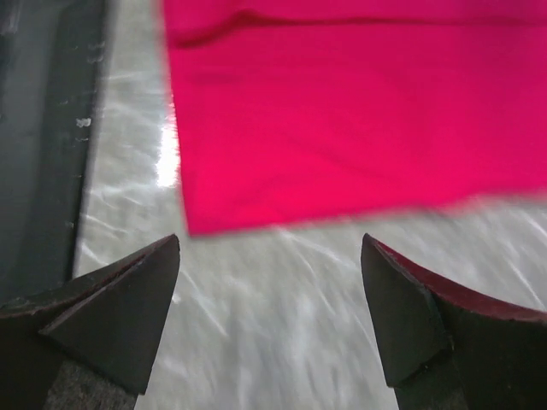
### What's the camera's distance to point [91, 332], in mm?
Somewhere near 82 mm.

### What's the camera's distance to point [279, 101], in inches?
I'd say 10.7 in.

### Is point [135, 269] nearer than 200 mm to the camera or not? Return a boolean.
true

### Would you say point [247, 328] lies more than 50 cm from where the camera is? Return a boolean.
false

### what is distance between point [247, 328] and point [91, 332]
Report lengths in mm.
I'd say 185 mm.

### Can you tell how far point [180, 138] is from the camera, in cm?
Depth: 26.1 cm.

